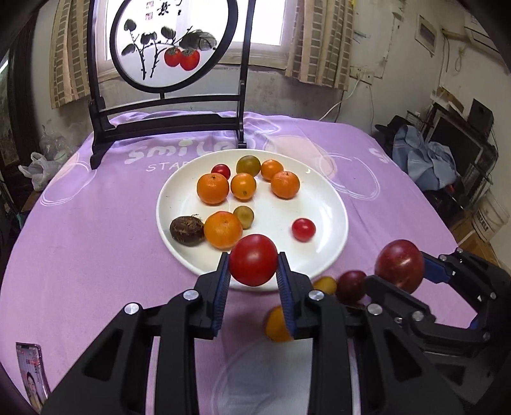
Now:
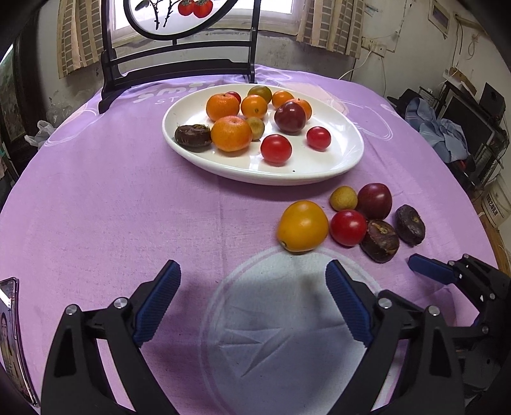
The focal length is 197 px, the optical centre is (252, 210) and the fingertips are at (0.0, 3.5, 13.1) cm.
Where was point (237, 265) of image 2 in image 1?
[235, 352]
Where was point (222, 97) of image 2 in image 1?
[212, 179]
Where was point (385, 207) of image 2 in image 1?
[361, 292]
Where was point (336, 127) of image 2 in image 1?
[322, 204]
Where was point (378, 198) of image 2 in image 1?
[356, 285]
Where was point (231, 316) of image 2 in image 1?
[233, 387]
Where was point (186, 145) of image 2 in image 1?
[181, 242]
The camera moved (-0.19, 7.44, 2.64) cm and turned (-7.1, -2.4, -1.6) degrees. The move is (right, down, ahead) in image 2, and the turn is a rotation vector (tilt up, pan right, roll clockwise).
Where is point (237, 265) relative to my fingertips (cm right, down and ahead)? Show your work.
Same point in image 1: (235, 352)
Lens distortion: too large to triangulate
Estimated depth ≈ 14.2 cm
Right of the camera = (x − centre x) × depth / focal length = (237 − 252) × 14.2 / 197 = -1.1 cm
Down from the camera = (y − centre y) × depth / focal length = (265 − 210) × 14.2 / 197 = 4.0 cm
From the fingertips = (right, down, depth) − fingertips = (-1.1, 4.0, 14.2) − (0.0, 3.5, 13.1) = (-1.1, 0.5, 1.1) cm
Between the fingers? maybe
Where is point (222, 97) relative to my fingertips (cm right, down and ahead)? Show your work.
Same point in image 1: (212, 179)
Lens distortion: too large to triangulate
Estimated depth ≈ 22.6 cm
Right of the camera ≈ -3.9 cm
Down from the camera ≈ -14.9 cm
From the fingertips = (right, down, depth) − fingertips = (-3.9, -14.9, 22.6) − (0.0, 3.5, 13.1) = (-3.9, -18.4, 9.5) cm
Between the fingers? no
